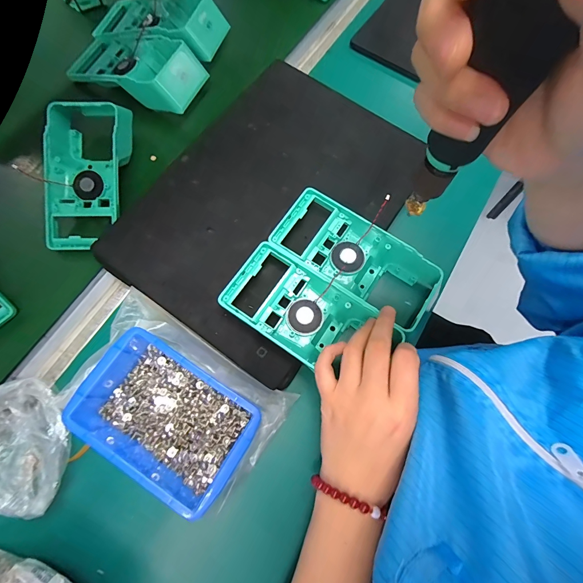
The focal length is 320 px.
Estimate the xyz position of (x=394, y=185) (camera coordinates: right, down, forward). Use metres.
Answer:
(0.112, -0.115, 0.346)

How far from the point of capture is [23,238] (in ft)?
1.227

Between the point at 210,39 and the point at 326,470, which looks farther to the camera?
the point at 210,39

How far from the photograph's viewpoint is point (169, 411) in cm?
31.2

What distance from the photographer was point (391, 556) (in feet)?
0.585

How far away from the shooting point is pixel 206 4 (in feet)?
1.381

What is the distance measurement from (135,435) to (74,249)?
0.721 ft

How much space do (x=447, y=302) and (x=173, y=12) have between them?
2.011 ft

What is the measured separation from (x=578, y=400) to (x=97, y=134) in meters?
0.556

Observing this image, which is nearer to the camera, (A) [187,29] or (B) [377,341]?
(B) [377,341]

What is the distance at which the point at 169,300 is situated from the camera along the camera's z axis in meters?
0.327

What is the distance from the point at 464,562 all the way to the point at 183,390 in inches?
9.99

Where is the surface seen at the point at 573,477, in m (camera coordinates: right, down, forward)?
(0.165, 0.109, 0.187)

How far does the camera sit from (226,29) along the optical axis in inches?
17.64

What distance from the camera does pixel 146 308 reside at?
1.094 ft

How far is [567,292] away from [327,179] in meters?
0.250

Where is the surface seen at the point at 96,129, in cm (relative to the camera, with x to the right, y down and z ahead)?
(-25.3, -21.0, 41.3)

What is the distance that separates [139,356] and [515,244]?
0.354 metres

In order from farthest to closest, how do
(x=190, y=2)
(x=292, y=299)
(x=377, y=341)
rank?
(x=190, y=2)
(x=292, y=299)
(x=377, y=341)

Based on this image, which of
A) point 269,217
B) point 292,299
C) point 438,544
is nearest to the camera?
point 438,544

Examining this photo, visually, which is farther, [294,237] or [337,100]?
[337,100]

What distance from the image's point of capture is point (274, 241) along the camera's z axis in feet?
1.071

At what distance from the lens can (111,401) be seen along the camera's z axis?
1.012 feet
